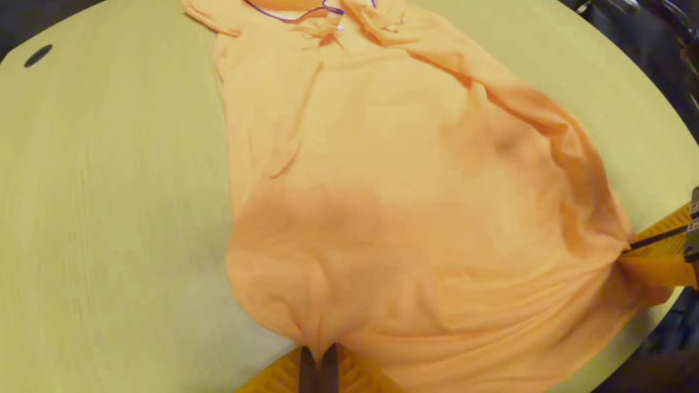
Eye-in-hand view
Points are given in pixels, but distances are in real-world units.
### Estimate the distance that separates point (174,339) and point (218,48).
About 272mm

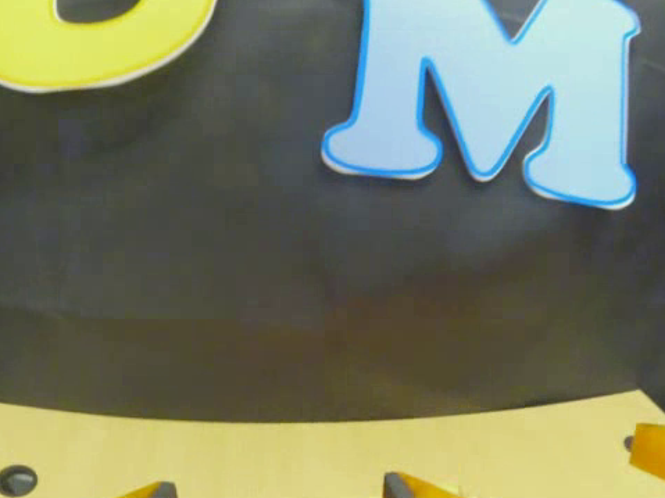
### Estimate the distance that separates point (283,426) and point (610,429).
About 545mm

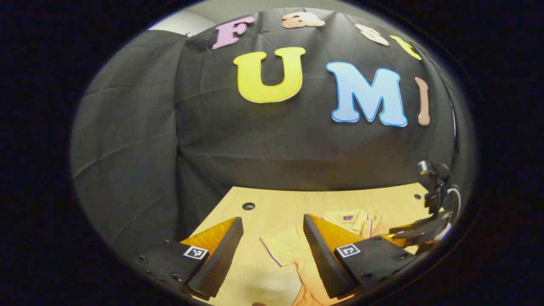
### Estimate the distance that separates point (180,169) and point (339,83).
About 1075mm

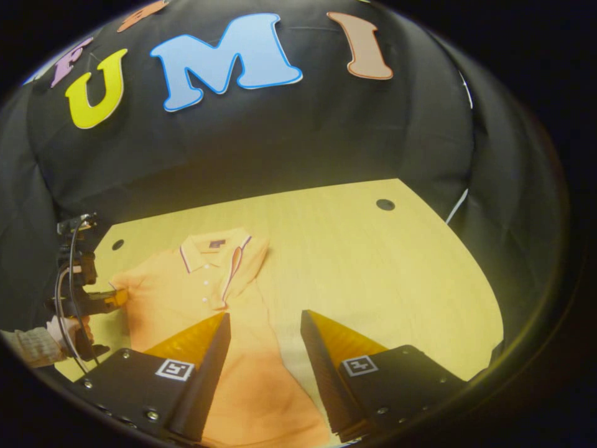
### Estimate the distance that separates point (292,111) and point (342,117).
About 146mm

